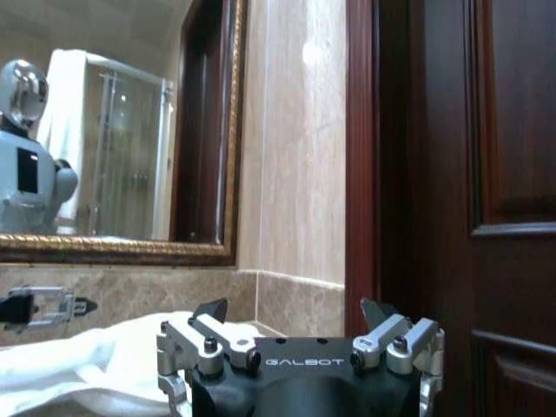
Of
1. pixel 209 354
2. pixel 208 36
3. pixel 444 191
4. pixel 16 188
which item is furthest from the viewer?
pixel 208 36

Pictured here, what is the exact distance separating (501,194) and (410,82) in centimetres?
24.9

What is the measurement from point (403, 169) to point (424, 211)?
75 mm

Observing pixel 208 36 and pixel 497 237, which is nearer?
pixel 497 237

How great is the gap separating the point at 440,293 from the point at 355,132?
0.276m

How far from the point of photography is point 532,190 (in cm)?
42.2

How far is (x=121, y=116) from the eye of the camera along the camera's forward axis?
2147 millimetres

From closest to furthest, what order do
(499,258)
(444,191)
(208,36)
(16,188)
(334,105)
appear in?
(499,258)
(444,191)
(334,105)
(16,188)
(208,36)

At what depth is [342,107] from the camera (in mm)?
647

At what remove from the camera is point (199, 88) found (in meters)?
1.785

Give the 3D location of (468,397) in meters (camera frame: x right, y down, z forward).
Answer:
(0.309, 0.230, 0.464)

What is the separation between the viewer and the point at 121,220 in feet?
5.467

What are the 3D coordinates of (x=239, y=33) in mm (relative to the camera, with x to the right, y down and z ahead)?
(-128, -410, 872)

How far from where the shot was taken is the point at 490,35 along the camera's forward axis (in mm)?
487

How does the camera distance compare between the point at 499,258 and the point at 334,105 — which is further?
the point at 334,105

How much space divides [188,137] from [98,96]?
2.889 ft

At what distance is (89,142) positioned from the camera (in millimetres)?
2010

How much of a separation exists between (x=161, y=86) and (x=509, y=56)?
225.7 centimetres

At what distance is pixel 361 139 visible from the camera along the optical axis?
0.557 meters

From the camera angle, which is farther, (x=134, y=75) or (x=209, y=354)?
(x=134, y=75)

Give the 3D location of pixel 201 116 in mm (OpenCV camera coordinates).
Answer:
(-495, -440, 1758)

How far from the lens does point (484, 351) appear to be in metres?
0.452

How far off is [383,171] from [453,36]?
0.757 ft
